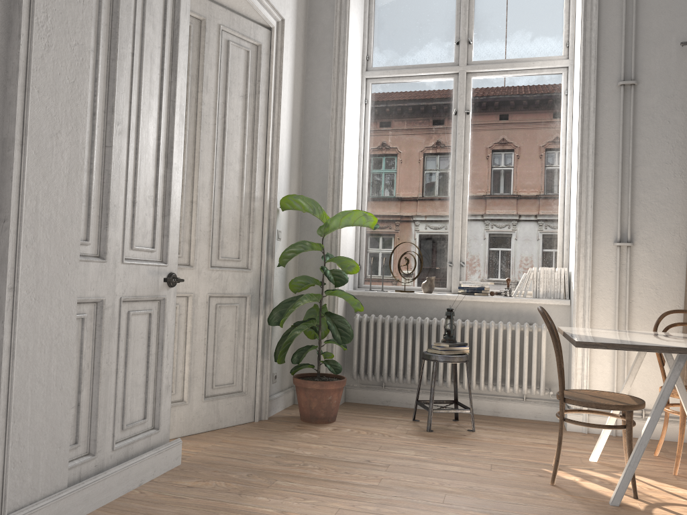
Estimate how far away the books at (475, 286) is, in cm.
484.3
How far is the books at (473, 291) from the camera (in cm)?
485.6
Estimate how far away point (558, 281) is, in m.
4.706
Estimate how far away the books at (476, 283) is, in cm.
485.8
